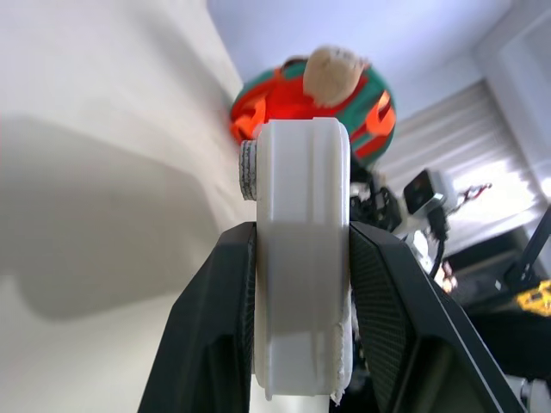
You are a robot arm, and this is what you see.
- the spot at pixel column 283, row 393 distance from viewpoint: 0.093 meters
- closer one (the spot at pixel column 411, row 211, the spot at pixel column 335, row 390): the spot at pixel column 335, row 390
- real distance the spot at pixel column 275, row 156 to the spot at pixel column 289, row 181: 0.008 meters
